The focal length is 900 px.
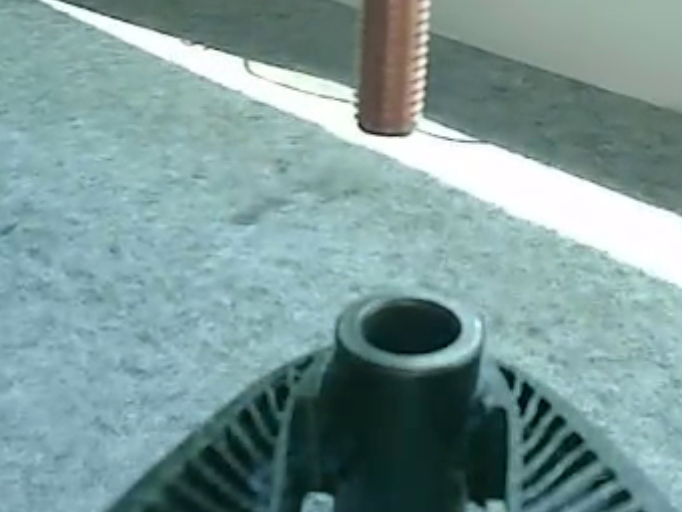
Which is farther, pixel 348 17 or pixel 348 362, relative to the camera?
pixel 348 17

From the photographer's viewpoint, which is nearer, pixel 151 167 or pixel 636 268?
pixel 636 268

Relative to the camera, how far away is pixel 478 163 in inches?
17.10

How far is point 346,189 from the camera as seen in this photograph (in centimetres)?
41.3

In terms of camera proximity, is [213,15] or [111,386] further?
[213,15]

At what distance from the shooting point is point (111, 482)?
0.919 ft

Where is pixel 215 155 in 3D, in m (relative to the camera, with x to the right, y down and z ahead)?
(-0.059, -0.048, 0.438)

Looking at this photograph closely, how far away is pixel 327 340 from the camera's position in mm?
330

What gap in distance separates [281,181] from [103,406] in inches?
5.81

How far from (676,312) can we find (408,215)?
122 mm

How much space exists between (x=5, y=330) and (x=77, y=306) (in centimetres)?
2.5

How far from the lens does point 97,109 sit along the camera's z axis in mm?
475

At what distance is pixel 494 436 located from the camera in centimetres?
11.3

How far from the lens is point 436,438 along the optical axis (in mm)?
114

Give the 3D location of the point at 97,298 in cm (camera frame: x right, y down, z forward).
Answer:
(-8.9, 1.5, 35.1)

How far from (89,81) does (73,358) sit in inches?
8.82

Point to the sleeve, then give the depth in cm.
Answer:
(396, 414), 11.2 cm

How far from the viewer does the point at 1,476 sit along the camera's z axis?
283 mm
